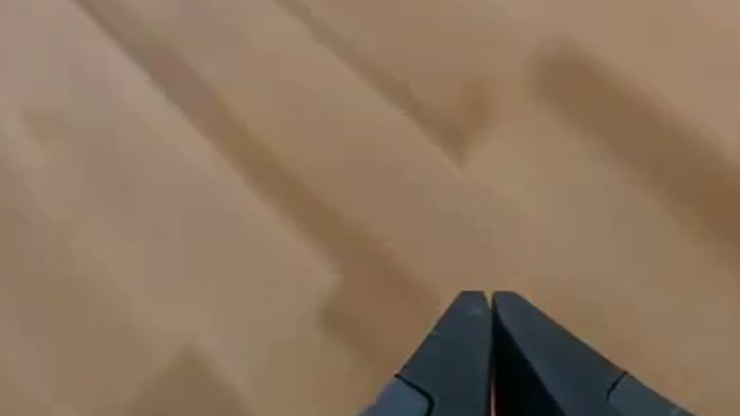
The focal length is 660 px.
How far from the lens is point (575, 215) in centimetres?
16.1

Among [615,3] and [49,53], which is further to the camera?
[49,53]

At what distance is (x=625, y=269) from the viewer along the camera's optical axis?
154 millimetres

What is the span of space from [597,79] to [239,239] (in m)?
0.105

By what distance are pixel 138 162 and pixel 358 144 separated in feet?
0.222

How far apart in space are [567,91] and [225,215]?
0.099 metres

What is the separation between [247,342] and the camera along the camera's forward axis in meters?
0.178

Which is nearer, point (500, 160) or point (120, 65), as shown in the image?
point (500, 160)

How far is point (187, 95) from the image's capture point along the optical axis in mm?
202

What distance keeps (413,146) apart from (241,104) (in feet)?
0.176

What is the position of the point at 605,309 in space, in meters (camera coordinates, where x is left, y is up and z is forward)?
(-0.057, -0.025, 0.153)

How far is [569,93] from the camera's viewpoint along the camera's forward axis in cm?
16.8

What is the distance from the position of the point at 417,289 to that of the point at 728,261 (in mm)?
76

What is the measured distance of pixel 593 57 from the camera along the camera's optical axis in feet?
0.553

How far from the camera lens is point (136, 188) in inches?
7.84

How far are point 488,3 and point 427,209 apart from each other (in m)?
0.061

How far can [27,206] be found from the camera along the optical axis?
0.209 meters

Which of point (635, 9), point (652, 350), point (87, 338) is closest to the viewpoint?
point (652, 350)

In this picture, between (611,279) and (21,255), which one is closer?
(611,279)

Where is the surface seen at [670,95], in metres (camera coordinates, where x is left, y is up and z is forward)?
(-0.076, 0.029, 0.160)

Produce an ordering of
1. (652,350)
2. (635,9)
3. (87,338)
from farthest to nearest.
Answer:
(87,338)
(635,9)
(652,350)

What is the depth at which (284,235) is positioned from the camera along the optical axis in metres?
0.182

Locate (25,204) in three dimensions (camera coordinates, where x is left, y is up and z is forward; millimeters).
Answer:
(103, 1, 209)
